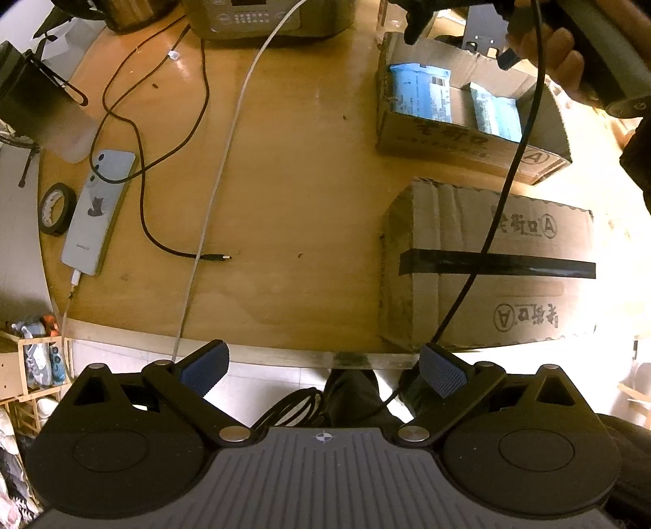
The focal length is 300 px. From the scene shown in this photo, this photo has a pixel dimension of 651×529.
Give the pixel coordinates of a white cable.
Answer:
[222, 164]

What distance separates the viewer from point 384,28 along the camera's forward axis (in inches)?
11.56

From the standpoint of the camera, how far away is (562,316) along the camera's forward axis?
214 mm

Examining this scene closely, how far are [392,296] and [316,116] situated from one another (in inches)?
8.56

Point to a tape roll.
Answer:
(55,208)

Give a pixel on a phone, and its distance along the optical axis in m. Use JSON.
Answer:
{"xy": [98, 212], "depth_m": 0.285}

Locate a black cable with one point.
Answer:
[142, 195]

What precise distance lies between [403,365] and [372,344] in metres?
0.04

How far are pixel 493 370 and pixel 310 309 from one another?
21.9 centimetres

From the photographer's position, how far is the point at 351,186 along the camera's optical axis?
30.5cm

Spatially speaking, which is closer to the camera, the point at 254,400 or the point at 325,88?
the point at 325,88

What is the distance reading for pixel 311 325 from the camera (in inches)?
11.46

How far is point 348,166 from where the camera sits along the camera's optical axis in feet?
1.01

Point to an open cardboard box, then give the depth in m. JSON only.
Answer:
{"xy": [448, 140], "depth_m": 0.262}

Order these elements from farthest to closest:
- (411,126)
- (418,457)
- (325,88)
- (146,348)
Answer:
1. (325,88)
2. (146,348)
3. (411,126)
4. (418,457)

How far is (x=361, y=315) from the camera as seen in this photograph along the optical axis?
29.3 centimetres

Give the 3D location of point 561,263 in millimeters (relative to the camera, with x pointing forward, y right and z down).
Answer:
(218, 222, -11)

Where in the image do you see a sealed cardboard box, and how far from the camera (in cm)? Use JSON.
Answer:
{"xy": [484, 269], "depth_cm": 21.4}

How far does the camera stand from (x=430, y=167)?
0.31 meters

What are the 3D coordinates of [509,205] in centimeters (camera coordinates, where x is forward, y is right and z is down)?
(22.0, 16.0, -6.0)

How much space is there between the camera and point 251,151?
306mm

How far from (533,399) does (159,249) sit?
0.34 metres

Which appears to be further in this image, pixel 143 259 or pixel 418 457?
pixel 143 259
